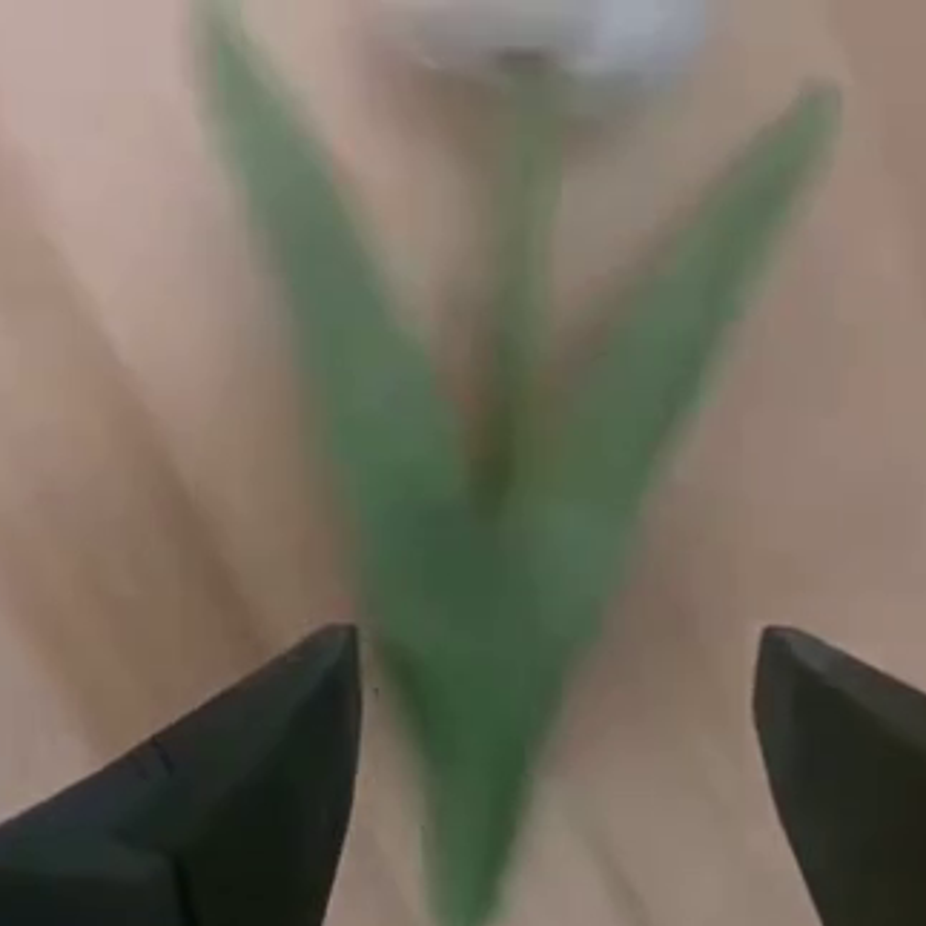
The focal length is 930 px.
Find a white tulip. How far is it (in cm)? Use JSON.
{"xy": [620, 44], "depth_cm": 10.7}
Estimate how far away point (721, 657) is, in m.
0.119
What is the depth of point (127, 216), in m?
0.102
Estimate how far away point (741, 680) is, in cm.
12.0
